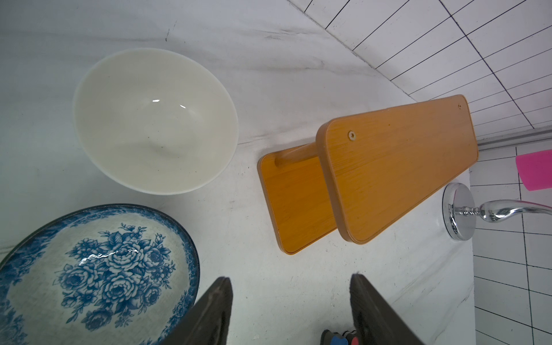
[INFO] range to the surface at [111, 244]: 0.175 m
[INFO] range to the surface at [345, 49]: 0.389 m
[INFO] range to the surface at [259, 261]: 0.254 m
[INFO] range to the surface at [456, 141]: 0.251 m
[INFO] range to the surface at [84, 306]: 0.161 m
